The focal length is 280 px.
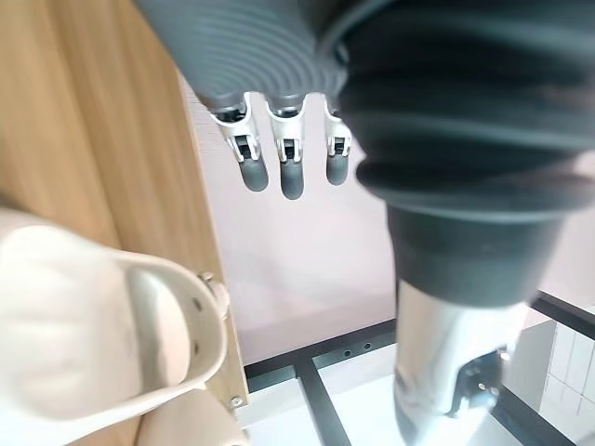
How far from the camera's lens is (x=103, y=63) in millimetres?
185

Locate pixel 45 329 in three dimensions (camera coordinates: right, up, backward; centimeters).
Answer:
(-7.8, -3.0, -8.4)

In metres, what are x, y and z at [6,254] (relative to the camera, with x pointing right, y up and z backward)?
(-0.083, -0.006, -0.077)

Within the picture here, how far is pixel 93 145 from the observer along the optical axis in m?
0.190

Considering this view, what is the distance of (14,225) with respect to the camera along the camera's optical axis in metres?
0.080

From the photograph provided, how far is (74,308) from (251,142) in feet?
0.305

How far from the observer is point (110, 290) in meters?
0.107

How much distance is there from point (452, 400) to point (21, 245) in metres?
0.121

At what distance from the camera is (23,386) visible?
0.246ft

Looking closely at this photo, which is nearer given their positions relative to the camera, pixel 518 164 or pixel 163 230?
pixel 518 164

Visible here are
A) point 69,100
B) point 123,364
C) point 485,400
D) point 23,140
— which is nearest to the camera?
point 485,400

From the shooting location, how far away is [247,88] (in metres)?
0.066

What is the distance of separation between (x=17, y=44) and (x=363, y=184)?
0.203 m

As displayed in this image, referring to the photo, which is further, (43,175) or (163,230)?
(163,230)

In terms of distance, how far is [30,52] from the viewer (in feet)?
0.487

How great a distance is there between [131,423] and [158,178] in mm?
156

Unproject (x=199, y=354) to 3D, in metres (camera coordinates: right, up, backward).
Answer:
(-0.048, -0.055, -0.126)

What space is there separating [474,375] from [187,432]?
14.4cm

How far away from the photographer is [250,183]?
0.171 metres

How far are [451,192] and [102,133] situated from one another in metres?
0.227

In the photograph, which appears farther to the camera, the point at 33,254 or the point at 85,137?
the point at 85,137

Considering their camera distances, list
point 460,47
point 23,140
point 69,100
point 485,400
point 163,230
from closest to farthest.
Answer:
point 460,47
point 485,400
point 23,140
point 69,100
point 163,230

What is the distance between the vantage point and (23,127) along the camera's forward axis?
13.9 cm
